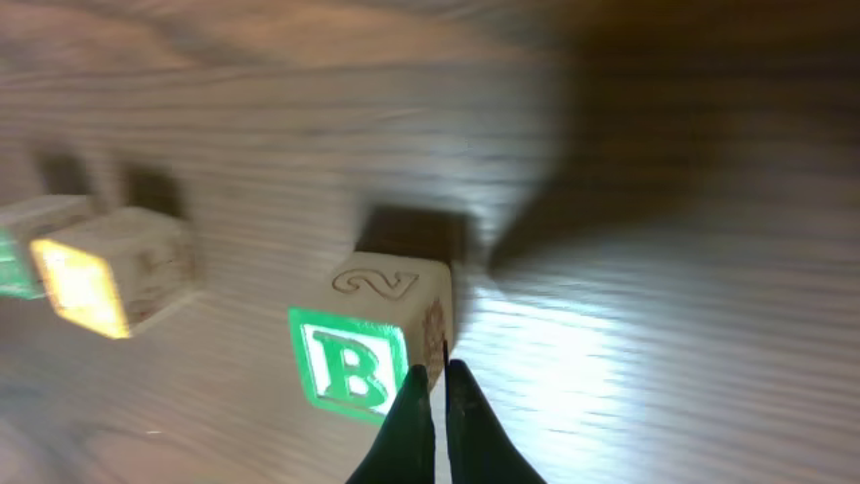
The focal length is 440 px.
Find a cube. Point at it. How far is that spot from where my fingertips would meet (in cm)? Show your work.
Where the fingertips would meet: pixel (424, 400), depth: about 9.5 cm
Cube: pixel (371, 327), depth: about 9.5 cm
Forward = object depth - fingertip depth = 9.5 - 9.5 = 0.0 cm
Right of the fingertips: about -1.2 cm
Down from the fingertips: about -1.6 cm
Distance = sqrt(forward^2 + right^2 + down^2) = sqrt(0.0^2 + (-1.2)^2 + (-1.6)^2) = 2.0 cm
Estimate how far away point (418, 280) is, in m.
0.11
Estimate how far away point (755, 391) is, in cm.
9.7
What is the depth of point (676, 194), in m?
0.09
